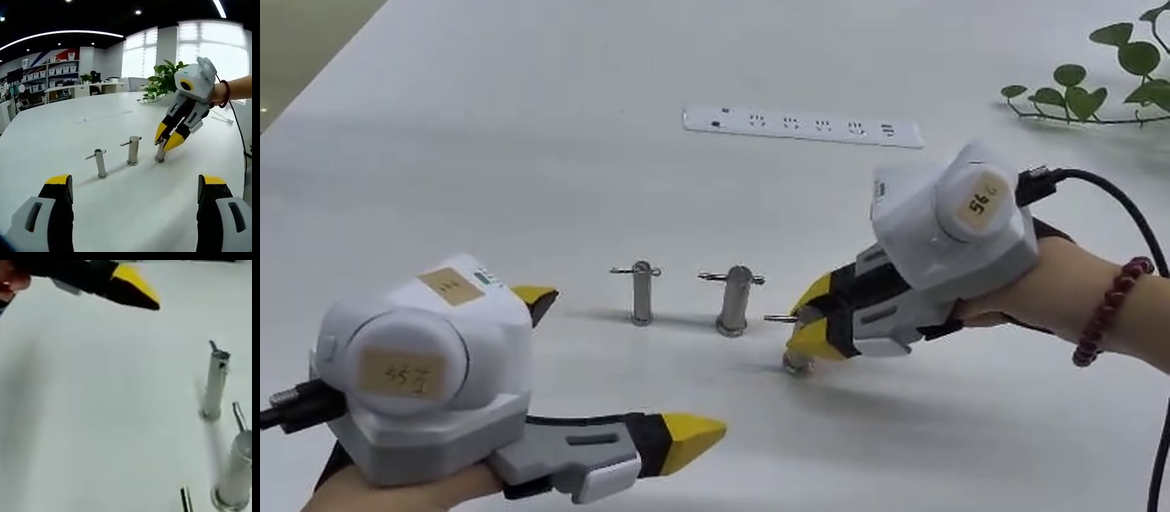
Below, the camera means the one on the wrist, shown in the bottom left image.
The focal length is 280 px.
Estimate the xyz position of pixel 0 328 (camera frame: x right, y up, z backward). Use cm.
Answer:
(-19.2, 9.0, -38.2)

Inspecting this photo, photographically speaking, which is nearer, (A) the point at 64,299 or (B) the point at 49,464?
(B) the point at 49,464

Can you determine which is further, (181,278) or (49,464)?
(181,278)

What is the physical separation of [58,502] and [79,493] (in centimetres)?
1.7

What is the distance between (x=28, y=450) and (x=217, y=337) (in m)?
0.235

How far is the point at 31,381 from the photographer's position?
279 millimetres

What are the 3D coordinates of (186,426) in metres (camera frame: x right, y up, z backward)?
(0.048, -0.033, -0.215)

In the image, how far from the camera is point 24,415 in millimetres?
244

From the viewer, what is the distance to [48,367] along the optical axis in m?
0.293

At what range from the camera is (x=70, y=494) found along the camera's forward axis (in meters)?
0.183

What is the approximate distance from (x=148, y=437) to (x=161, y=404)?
0.036m

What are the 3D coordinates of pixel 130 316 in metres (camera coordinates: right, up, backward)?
(0.004, 0.091, -0.356)

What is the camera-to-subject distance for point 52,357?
0.997 feet

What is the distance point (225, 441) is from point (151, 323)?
19.0cm

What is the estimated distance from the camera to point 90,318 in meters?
0.361

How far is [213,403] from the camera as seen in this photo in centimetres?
20.4

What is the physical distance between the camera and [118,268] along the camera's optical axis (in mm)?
213

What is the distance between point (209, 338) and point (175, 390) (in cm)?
9.6

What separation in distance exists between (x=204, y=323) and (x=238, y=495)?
23.8 cm

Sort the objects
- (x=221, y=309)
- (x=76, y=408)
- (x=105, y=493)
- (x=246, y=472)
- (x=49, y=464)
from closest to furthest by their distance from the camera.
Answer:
(x=246, y=472) < (x=105, y=493) < (x=49, y=464) < (x=76, y=408) < (x=221, y=309)

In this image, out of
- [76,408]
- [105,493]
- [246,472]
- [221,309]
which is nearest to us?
[246,472]

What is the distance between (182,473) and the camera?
0.605ft

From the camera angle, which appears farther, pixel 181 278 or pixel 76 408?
pixel 181 278
